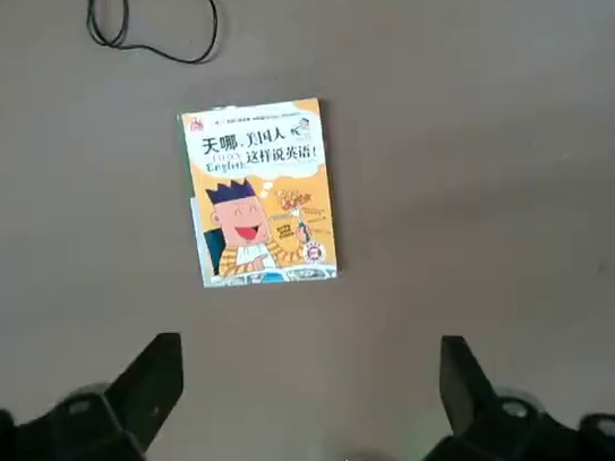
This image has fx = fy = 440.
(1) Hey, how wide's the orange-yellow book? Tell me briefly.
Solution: Best guess: 18.4 centimeters.
